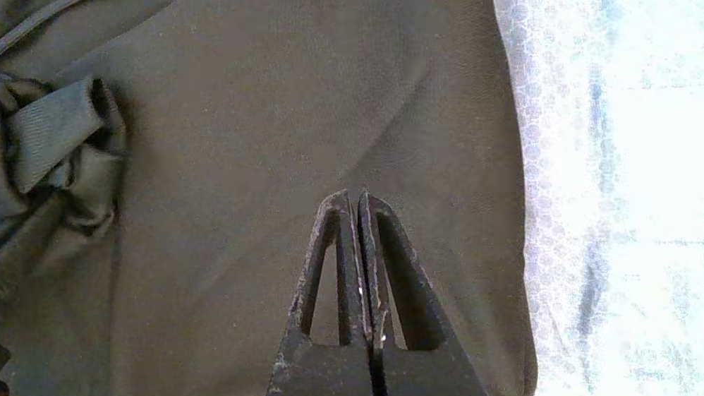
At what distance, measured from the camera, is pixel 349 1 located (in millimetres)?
201

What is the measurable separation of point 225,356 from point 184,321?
28 millimetres

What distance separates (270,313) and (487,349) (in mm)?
104

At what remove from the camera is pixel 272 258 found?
0.713 ft

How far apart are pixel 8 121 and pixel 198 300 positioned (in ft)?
0.412

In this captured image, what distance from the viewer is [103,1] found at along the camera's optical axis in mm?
213

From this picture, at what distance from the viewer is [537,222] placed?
20.8 cm

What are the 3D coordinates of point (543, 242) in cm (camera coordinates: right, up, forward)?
(8.5, -2.0, 20.9)

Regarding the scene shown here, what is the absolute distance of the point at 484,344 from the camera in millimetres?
213

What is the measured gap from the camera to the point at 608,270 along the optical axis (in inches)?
8.18

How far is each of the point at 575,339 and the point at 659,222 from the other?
63mm

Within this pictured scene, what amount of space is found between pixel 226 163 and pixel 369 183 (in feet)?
0.228

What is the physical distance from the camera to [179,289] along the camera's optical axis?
0.735ft

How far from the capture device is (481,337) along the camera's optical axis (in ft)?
0.698

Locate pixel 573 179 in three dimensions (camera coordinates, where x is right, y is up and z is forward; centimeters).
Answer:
(9.4, 0.8, 20.3)

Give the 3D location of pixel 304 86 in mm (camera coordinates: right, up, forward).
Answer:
(-22, 51, 210)

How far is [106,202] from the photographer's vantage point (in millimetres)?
222
